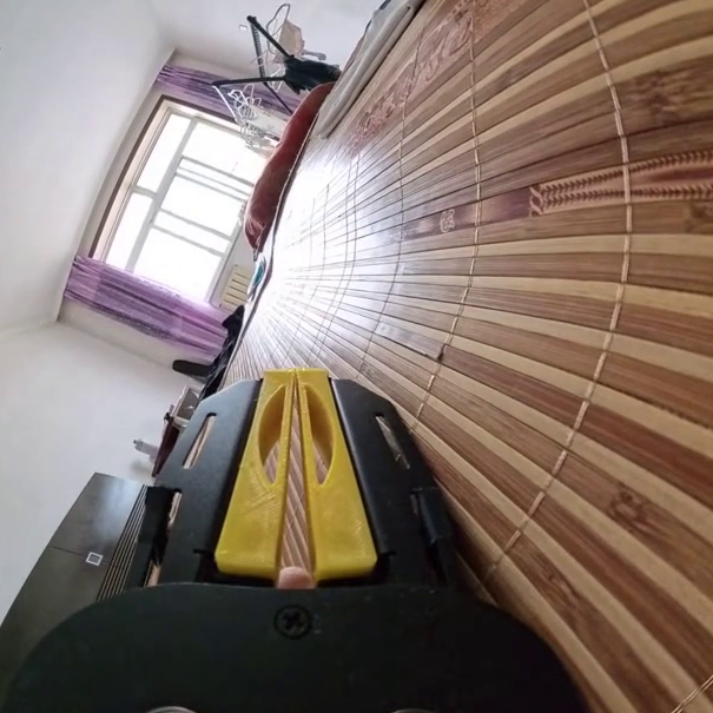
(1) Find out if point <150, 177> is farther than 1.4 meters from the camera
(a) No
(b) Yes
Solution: (b)
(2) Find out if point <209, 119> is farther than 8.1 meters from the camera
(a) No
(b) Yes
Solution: (a)
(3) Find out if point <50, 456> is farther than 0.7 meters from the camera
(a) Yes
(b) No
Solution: (a)
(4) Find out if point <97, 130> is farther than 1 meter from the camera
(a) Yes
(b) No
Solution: (a)
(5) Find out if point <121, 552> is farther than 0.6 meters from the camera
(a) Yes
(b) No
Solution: (a)
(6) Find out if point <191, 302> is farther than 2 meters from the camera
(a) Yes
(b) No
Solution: (a)
